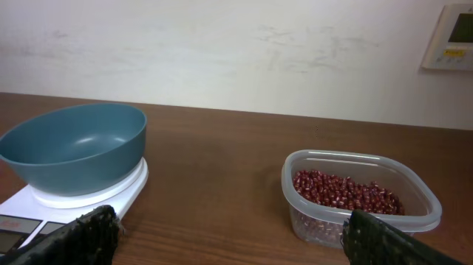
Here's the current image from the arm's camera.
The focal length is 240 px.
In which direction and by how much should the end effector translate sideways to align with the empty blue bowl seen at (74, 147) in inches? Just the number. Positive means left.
9.9
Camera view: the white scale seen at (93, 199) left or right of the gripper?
left
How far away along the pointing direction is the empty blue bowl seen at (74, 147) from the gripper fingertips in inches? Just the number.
10.0
